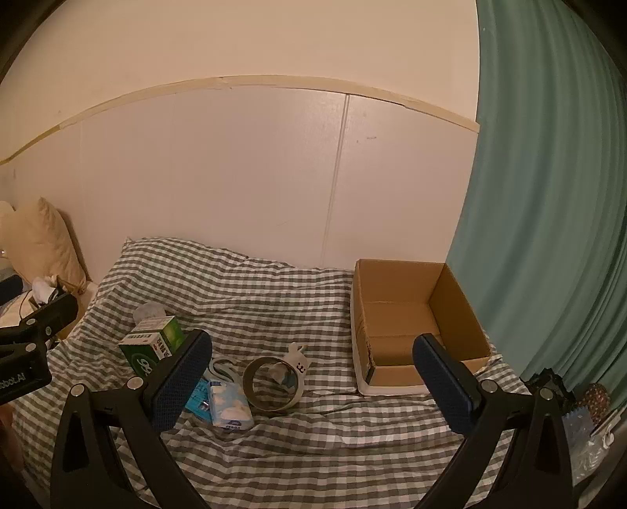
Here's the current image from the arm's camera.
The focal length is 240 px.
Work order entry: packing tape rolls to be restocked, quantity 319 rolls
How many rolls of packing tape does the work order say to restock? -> The work order says to restock 319 rolls of packing tape.
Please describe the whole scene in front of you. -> My two black gripper fingers are over a bed covered with checkered fabric. A small group of items, including a green box and a roll of tape, lies on the left, and an open cardboard box sits on the right. Behind the bed is a pale wall with a curtain to its right, and a beige cushion is at the far left.
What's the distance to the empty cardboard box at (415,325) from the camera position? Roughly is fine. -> 0.41 m
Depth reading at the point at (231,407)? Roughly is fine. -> 0.24 m
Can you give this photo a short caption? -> A robot gripper reaches over a checkered bedspread holding an open box and a small cluster of household items.
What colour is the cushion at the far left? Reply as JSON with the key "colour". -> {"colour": "beige"}
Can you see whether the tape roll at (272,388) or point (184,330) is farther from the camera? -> point (184,330)
